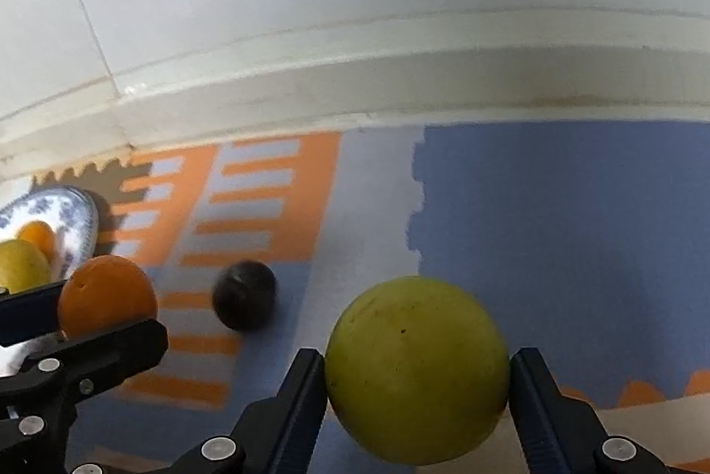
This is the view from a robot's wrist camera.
In this image, is the yellow-green round fruit narrower than 3.3 centimeters? Answer yes or no.
Answer:
No.
Which has the larger depth value, the yellow-green round fruit or the plate?
Answer:
The plate.
What's nearer the camera in this picture, the orange or the dark plum?
Answer:
The orange.
